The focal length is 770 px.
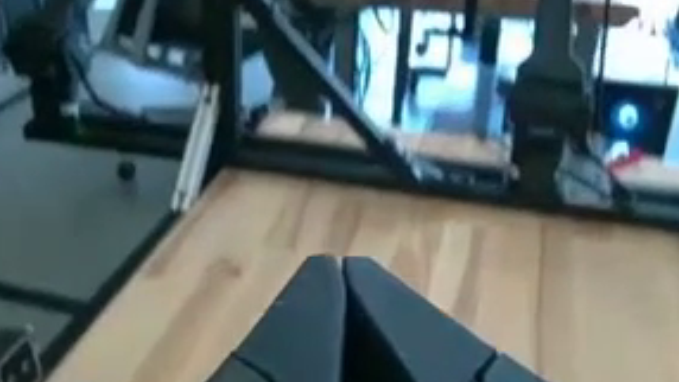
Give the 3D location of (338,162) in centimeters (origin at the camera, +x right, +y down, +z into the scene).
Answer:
(-0.3, -3.5, 93.1)

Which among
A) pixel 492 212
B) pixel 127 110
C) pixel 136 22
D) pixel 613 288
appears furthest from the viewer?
pixel 136 22

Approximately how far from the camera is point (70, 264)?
225.6 centimetres

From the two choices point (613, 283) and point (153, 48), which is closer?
point (613, 283)

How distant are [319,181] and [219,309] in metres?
0.271

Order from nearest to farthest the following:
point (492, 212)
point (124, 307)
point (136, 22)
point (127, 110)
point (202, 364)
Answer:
point (202, 364), point (124, 307), point (492, 212), point (127, 110), point (136, 22)

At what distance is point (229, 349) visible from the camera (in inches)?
25.37

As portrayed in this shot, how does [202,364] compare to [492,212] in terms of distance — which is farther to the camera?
[492,212]

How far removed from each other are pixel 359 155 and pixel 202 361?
389 millimetres

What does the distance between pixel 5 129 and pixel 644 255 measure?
2.817 meters

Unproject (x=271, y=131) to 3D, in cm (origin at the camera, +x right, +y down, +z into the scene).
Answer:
(-8.9, -7.7, 99.8)

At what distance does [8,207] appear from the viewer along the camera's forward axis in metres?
2.511

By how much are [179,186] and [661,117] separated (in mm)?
2128

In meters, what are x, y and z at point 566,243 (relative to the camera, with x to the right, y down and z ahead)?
(0.232, 0.053, 0.817)

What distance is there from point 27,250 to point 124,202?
1.251ft

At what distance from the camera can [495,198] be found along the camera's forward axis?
0.877 meters

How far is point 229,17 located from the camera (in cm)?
85.1

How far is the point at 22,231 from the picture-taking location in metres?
2.399

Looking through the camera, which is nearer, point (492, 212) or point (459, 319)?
point (459, 319)

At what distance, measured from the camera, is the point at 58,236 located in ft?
7.816

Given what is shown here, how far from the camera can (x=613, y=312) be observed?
0.716m

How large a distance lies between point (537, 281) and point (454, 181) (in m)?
0.174

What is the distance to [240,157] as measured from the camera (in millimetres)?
936
